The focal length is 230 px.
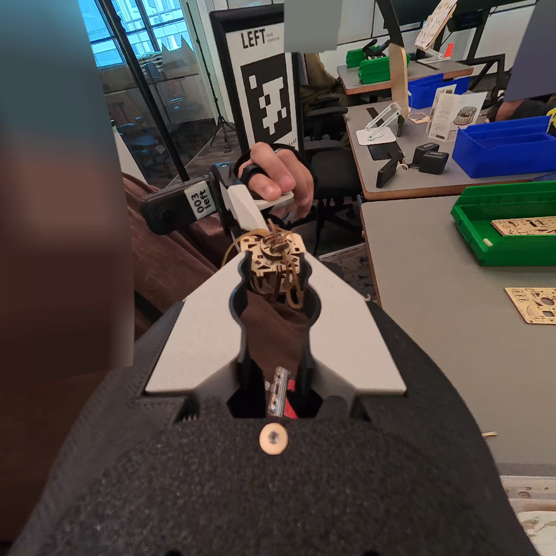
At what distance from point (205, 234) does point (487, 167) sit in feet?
3.004

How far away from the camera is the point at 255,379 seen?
35.1 centimetres

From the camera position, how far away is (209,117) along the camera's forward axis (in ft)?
13.627

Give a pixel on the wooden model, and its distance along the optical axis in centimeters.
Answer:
[272,259], 15.4 centimeters

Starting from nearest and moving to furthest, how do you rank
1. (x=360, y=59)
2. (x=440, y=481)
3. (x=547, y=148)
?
(x=440, y=481)
(x=547, y=148)
(x=360, y=59)

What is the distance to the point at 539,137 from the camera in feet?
2.723

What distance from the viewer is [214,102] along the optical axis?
4060 mm

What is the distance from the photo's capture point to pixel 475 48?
268.4cm

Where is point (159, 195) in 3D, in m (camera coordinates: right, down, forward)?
(-0.127, -0.089, 0.251)

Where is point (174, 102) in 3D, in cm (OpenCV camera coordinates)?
(-167.8, -284.7, 378.1)

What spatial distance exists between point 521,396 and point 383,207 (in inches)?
23.58

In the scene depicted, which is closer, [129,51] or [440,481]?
[440,481]

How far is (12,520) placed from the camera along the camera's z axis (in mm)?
180

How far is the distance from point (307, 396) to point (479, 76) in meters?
4.509

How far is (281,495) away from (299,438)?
0.033 ft

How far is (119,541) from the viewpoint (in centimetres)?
3.8

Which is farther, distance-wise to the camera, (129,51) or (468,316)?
(129,51)

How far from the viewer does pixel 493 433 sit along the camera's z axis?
0.353 metres
